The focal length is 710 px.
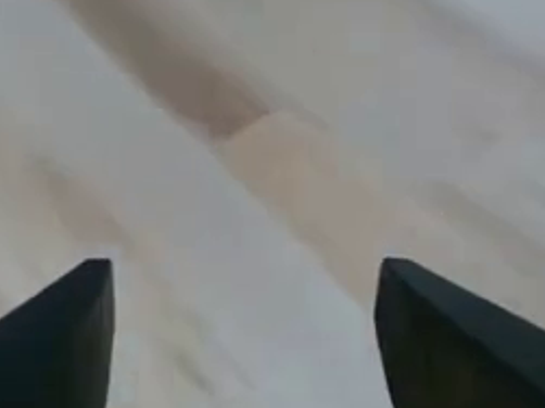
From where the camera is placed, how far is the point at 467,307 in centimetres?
9.2

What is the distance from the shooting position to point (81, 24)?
0.298 m

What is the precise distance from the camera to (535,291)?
232 mm

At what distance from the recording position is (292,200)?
0.248m

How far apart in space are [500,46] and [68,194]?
185mm

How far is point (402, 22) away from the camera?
30.8 cm

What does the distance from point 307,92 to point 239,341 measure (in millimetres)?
109

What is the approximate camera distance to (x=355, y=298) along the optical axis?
8.92 inches

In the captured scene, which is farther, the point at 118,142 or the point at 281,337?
the point at 118,142

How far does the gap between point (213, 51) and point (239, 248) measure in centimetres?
9.7

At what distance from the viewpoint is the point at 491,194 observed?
254mm

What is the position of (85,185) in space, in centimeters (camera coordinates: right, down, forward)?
(-6.7, -0.7, 24.7)

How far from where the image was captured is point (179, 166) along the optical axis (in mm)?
254

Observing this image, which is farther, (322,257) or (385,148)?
(385,148)

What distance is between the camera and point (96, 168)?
252mm

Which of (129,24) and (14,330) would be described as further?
(129,24)

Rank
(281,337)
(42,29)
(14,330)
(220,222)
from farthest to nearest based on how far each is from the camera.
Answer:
(42,29) > (220,222) > (281,337) > (14,330)

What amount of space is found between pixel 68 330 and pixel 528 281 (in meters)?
0.186

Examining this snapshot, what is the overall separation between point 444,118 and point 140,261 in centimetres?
12.7

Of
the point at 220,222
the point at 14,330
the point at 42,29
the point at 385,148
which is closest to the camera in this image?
the point at 14,330

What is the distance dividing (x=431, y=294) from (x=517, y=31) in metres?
0.241

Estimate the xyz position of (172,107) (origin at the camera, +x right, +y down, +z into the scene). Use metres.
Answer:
(-0.039, -0.038, 0.271)

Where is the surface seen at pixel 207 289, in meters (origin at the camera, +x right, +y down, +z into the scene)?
(-0.021, 0.027, 0.225)
